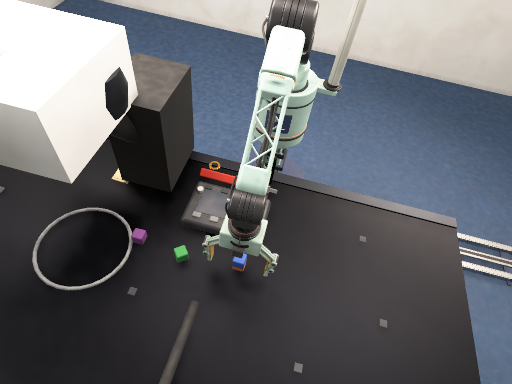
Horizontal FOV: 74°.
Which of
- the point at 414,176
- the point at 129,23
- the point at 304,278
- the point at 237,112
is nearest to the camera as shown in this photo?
the point at 304,278

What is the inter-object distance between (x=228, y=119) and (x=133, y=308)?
6.916 ft

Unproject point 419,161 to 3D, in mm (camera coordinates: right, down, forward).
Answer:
(1372, -256, 2848)

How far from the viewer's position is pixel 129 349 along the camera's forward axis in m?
0.97

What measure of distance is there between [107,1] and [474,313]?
4.61 m

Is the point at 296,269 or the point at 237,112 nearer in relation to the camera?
the point at 296,269

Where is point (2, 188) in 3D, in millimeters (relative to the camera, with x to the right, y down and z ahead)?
(-930, -13, 1245)

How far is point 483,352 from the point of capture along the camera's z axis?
193.0cm

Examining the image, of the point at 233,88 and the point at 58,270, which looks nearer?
the point at 58,270

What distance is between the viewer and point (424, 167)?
2810mm

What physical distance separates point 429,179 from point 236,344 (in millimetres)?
2318

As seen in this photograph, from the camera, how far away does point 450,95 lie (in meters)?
3.52

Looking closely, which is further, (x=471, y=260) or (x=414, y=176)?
(x=414, y=176)

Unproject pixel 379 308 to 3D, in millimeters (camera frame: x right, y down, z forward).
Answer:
(411, 388, 1130)

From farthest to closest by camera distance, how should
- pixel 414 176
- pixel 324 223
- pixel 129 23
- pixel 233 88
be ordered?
pixel 129 23 > pixel 233 88 > pixel 414 176 > pixel 324 223

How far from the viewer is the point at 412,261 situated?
4.118 ft

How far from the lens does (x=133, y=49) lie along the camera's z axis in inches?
133.40

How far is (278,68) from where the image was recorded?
0.78 meters

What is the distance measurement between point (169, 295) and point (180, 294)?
34mm

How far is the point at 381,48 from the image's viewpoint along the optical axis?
11.739ft

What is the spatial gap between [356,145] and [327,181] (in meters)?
0.53

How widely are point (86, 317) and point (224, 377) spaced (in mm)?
446

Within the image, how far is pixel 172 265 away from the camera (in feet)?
3.75
